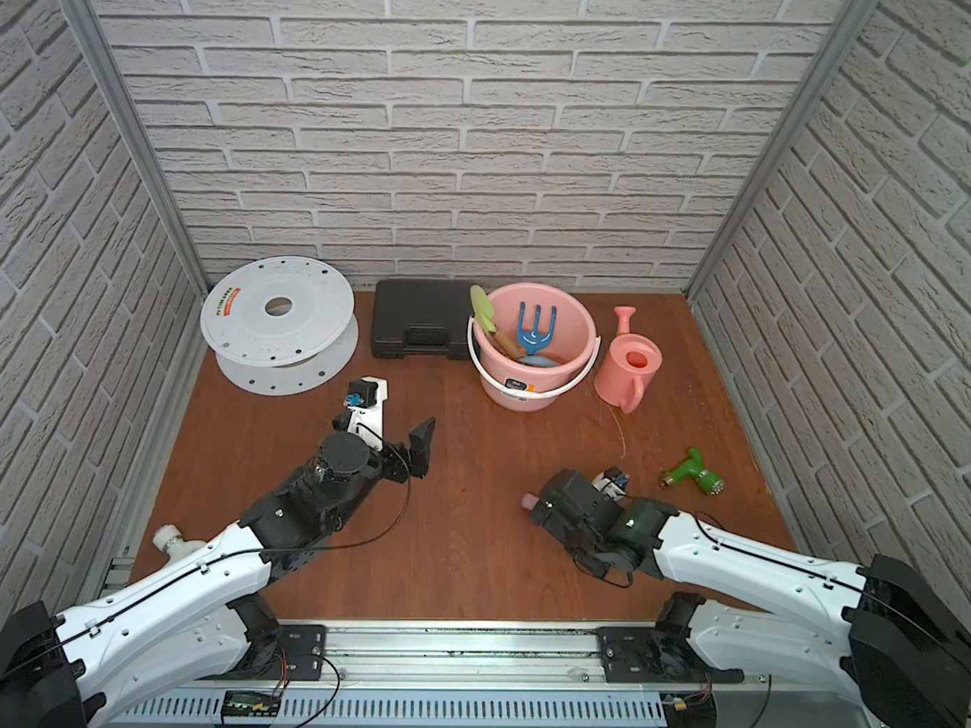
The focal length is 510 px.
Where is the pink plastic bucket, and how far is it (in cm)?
(543, 338), 101.0 cm
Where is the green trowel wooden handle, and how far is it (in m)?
(480, 303), 0.947 m
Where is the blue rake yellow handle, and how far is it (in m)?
(535, 340), 1.006 m
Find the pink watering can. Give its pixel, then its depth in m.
(629, 362), 0.951 m
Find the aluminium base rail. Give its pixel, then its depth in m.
(373, 672), 0.745 m
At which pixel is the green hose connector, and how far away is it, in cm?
(693, 467), 92.9 cm
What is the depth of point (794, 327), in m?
0.93
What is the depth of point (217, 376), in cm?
107.1
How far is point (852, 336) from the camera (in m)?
0.80
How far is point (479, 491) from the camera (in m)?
0.92
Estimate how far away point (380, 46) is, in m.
0.84
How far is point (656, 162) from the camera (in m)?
1.01
